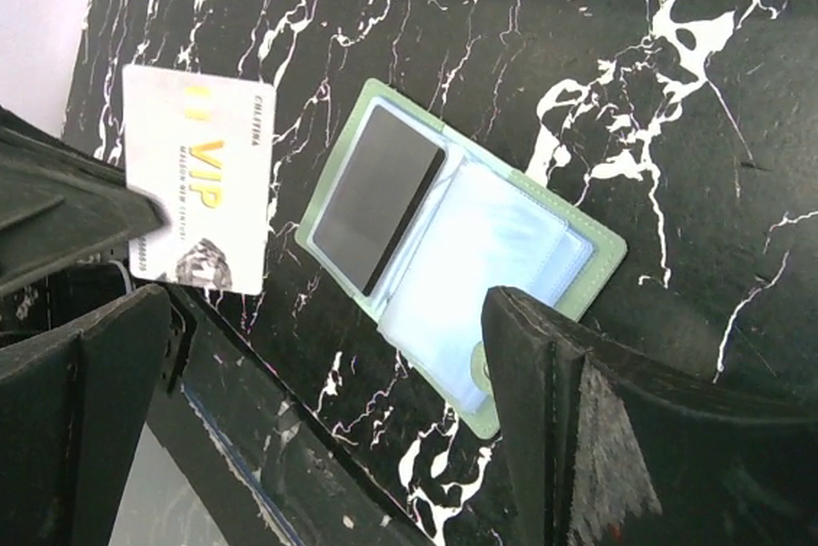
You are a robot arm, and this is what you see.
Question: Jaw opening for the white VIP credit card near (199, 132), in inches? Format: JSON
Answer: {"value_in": 2.1}

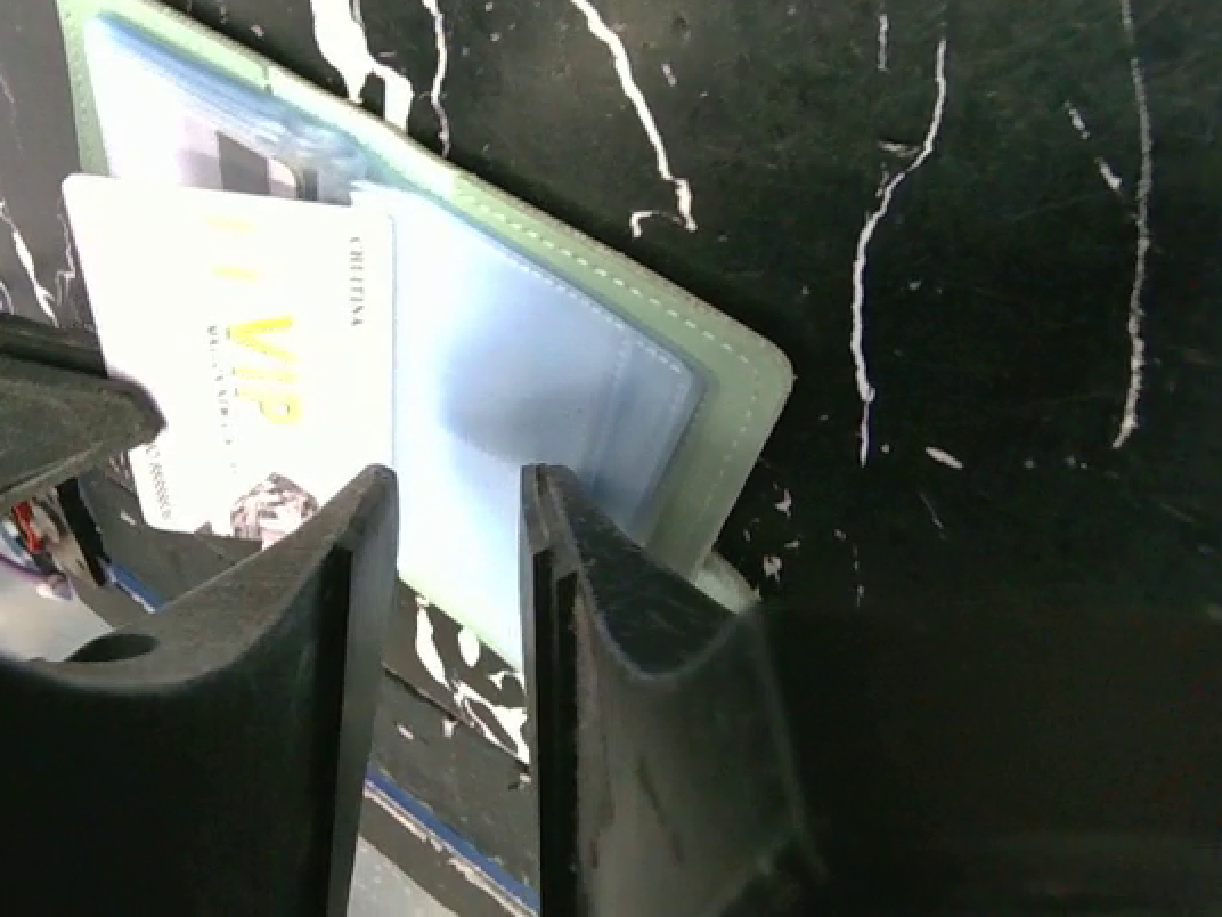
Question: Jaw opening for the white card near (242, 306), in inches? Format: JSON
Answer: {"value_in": 2.1}

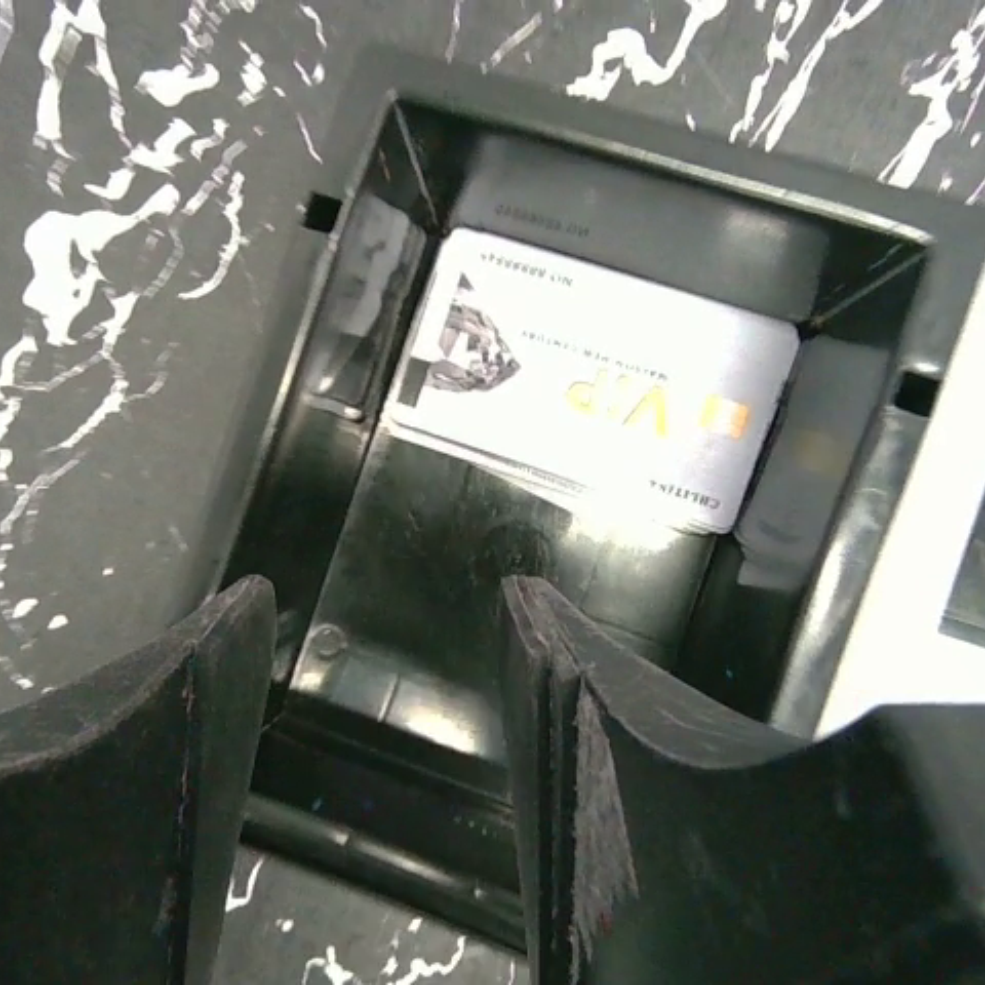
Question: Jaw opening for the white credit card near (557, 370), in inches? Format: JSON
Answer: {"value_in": 2.4}

